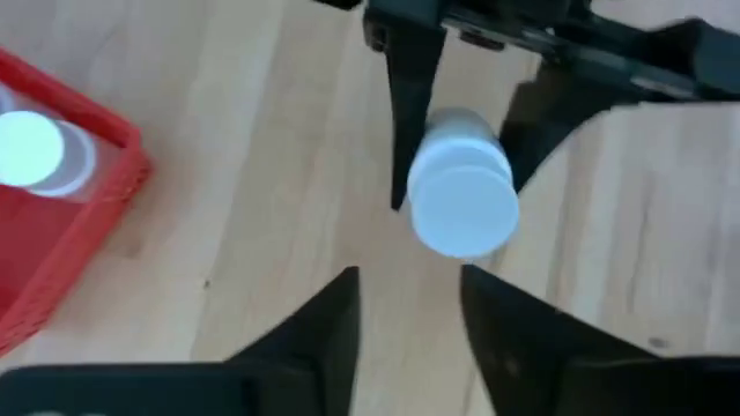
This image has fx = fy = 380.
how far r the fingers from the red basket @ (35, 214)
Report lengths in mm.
251 millimeters
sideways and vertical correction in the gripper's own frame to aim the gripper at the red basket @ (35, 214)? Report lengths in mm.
left by 220 millimeters, down by 24 millimeters
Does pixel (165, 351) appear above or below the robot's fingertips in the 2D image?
below
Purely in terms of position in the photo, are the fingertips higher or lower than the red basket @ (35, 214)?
lower
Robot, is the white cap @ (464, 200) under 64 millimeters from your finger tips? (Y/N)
Y
